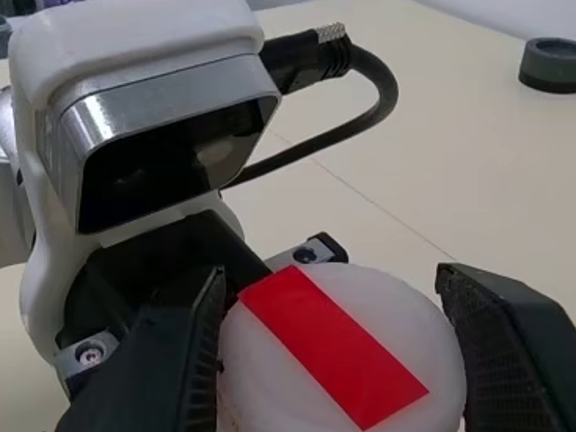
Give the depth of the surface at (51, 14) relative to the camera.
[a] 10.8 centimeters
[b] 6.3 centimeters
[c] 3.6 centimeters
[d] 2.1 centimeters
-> a
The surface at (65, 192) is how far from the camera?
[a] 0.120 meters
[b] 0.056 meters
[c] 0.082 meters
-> a
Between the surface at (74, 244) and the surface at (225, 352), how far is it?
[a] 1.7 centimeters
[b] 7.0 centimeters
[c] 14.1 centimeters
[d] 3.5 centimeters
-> b
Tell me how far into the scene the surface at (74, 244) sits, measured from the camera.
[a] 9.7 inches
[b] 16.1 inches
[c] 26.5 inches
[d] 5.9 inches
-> d
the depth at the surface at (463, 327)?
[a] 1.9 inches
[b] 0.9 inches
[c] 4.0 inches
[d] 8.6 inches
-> c
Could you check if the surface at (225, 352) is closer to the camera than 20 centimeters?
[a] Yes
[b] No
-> a
